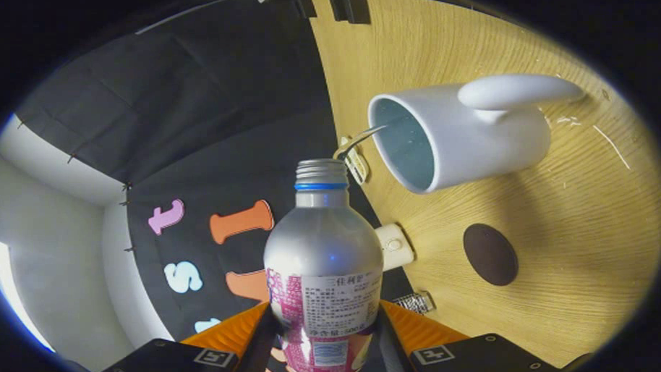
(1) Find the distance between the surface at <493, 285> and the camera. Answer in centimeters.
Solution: 17.7 cm.
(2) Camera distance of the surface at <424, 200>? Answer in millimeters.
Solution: Maybe 294 mm.
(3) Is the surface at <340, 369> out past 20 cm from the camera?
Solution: No
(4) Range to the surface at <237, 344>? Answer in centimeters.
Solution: It's roughly 7.4 cm from the lens.
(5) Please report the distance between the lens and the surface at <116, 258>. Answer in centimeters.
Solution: I'd say 115.9 cm.
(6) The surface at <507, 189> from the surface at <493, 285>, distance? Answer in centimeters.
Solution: ~12.5 cm
